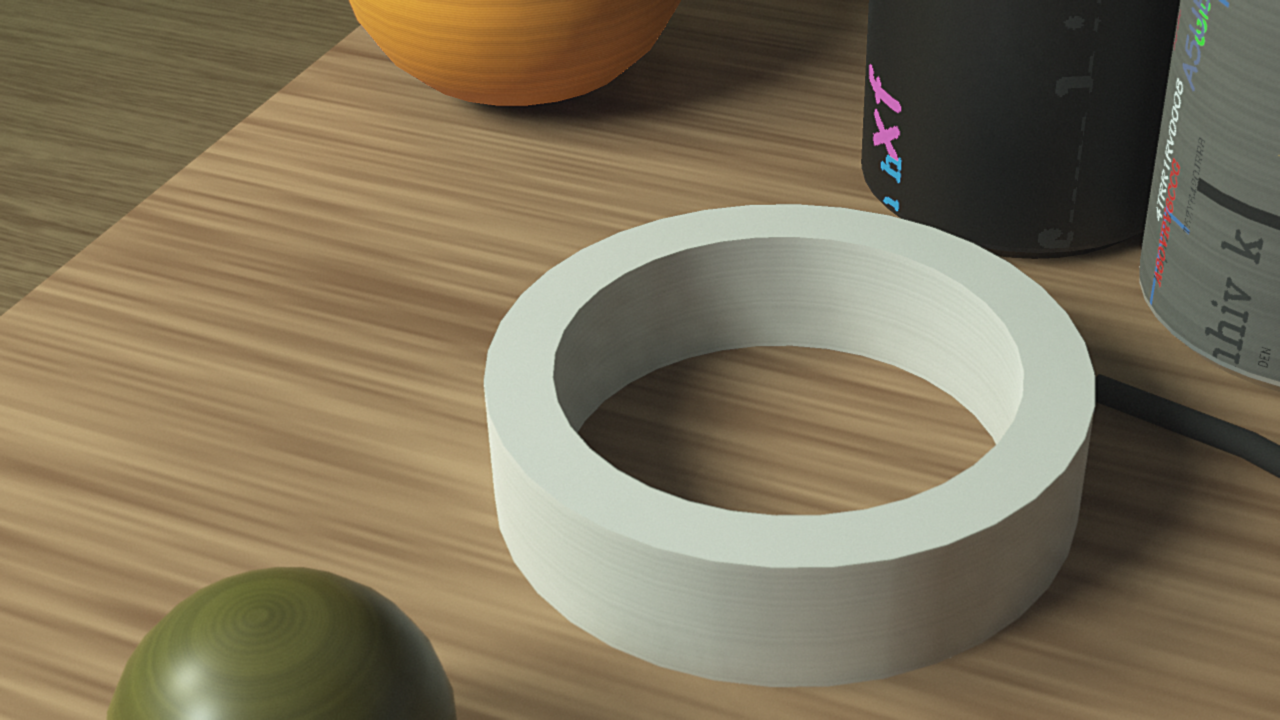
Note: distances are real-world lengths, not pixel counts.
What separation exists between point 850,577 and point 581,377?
0.253 feet

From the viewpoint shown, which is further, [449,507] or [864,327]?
[864,327]

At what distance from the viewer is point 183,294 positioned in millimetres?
364

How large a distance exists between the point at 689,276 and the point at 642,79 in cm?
11.3

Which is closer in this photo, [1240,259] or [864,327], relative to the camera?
[1240,259]

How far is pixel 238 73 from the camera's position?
1.893 metres

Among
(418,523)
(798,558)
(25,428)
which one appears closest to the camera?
(798,558)

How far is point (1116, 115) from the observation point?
13.54 inches

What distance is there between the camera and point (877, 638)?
0.270m

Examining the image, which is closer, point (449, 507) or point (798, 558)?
point (798, 558)

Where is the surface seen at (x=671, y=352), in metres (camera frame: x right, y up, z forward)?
(0.006, 0.001, 0.340)

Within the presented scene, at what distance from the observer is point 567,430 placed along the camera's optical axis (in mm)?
287

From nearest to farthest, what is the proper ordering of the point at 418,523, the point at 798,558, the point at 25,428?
1. the point at 798,558
2. the point at 418,523
3. the point at 25,428

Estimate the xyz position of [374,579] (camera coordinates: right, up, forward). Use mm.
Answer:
(-43, -35, 296)

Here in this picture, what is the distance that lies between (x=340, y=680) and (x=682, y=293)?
130 mm

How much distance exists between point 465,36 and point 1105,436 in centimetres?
15.6

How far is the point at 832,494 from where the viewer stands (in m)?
0.310

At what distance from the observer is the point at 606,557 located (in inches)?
10.70

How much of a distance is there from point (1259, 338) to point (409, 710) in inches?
6.77

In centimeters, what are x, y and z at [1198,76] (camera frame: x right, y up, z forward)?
(9.4, 4.8, 31.1)

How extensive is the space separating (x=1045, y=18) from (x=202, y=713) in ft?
0.647

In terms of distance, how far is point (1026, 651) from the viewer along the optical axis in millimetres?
279

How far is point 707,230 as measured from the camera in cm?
33.3
